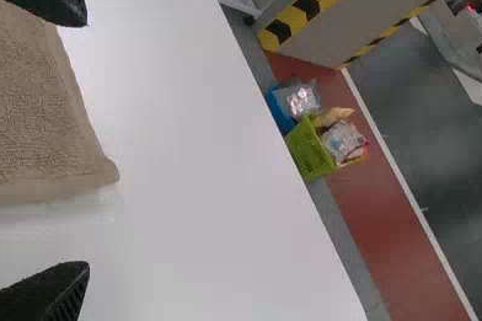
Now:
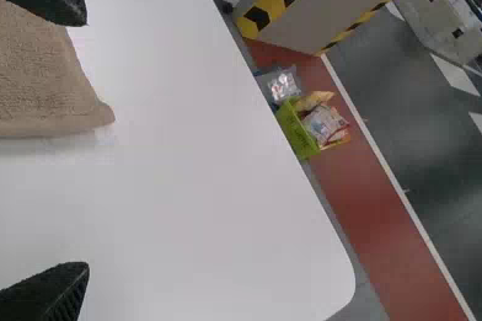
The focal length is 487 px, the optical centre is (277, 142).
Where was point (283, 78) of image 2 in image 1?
[302, 92]
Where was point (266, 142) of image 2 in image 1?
[281, 187]
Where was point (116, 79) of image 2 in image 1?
[124, 127]
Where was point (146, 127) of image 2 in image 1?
[154, 180]
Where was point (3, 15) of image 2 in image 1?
[6, 63]
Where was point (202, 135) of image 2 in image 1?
[213, 185]
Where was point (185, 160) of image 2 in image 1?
[193, 215]
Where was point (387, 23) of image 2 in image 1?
[410, 38]
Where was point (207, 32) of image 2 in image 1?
[224, 68]
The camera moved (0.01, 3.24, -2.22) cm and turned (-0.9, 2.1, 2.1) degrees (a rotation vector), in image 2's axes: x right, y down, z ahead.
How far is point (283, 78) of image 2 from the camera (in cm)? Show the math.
In image 1: (302, 92)
Lens distortion: small
Corrected for the turn = (302, 92) rotated by (0.9, -2.1, -2.1) degrees = (282, 84)
Shift in y = 84 - 78 = 6 px, too small to triangulate
Depth by eye ≈ 219.4 cm
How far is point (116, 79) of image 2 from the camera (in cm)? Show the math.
In image 1: (124, 127)
Lens distortion: small
Corrected for the turn = (124, 127) rotated by (0.9, -2.1, -2.1) degrees = (103, 125)
Shift in y = 125 - 79 = 46 px
Pixels from centre = 125 - 142 = -17 px
Depth = (focal length · move down - pixels from centre · move ahead) / shift = (487 · 3.24 - (-17) · (-2.22)) / 46 = (1577.88 - 37.74) / 46 = 1540.14 / 46 = 33.5 cm
